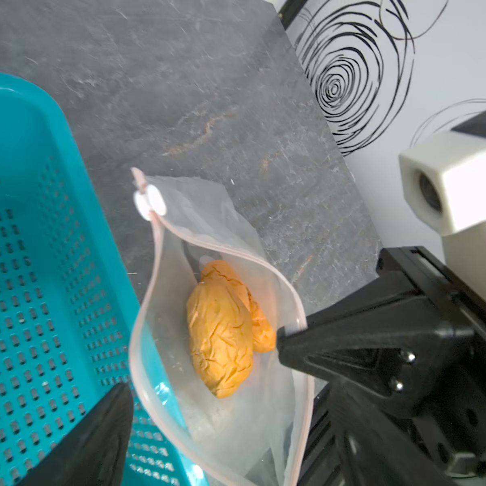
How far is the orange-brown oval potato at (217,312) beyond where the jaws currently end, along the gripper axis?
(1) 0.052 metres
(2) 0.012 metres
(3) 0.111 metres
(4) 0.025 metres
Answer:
(3) 0.111 metres
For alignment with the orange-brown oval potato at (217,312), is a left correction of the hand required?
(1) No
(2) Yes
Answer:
(2) Yes
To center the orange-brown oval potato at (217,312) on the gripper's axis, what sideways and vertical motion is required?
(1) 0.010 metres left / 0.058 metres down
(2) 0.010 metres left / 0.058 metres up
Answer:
(1) 0.010 metres left / 0.058 metres down
